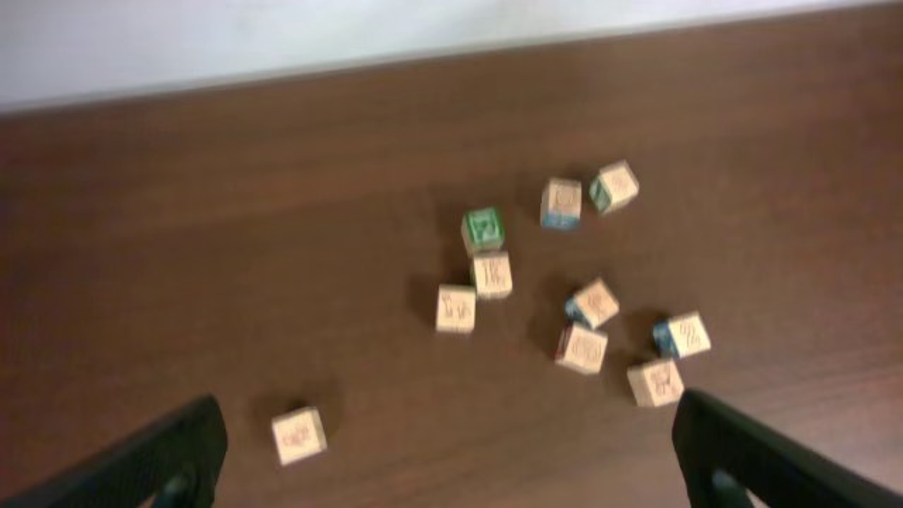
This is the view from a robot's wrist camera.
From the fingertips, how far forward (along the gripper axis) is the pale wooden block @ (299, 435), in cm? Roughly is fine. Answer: Around 17 centimetres to go.
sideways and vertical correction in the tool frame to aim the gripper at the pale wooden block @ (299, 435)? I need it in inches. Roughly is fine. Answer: Move the gripper 4 inches to the left and 8 inches down.
